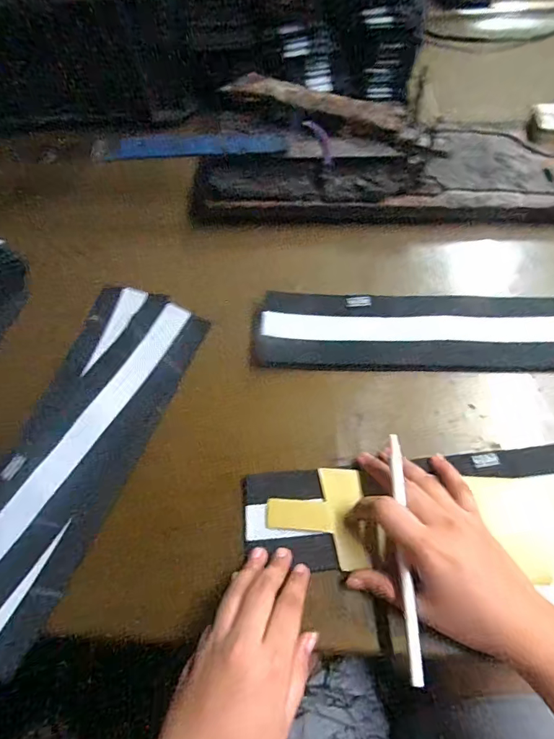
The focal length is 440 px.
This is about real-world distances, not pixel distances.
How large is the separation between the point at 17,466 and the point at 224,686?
9.92 inches

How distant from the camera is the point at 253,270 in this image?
49.2 cm

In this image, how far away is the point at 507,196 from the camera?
1.571 ft

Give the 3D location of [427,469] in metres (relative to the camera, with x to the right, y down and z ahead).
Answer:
(0.124, 0.083, 0.365)

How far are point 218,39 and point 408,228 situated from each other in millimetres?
361

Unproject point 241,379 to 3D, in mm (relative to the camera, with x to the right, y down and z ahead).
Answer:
(-34, 9, 428)

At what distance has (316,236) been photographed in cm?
49.7

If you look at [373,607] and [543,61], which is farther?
[543,61]

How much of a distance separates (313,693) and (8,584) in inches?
10.87

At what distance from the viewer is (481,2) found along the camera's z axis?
743 mm

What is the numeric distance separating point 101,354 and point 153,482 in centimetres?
13.8

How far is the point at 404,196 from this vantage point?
48.7 centimetres

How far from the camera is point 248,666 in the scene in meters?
0.26

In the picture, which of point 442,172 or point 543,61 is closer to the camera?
point 442,172

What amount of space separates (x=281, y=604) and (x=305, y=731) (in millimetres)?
177

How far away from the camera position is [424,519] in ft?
1.01

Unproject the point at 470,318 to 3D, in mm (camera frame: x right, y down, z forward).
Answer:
(187, -49, 425)

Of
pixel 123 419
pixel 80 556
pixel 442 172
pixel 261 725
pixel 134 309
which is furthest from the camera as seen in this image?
pixel 442 172

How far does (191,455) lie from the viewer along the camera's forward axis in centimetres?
40.9

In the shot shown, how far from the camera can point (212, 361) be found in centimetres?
43.0

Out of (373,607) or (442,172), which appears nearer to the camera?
(373,607)

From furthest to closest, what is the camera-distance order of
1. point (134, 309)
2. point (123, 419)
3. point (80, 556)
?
point (134, 309) → point (123, 419) → point (80, 556)

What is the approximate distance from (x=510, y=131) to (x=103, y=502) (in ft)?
2.01
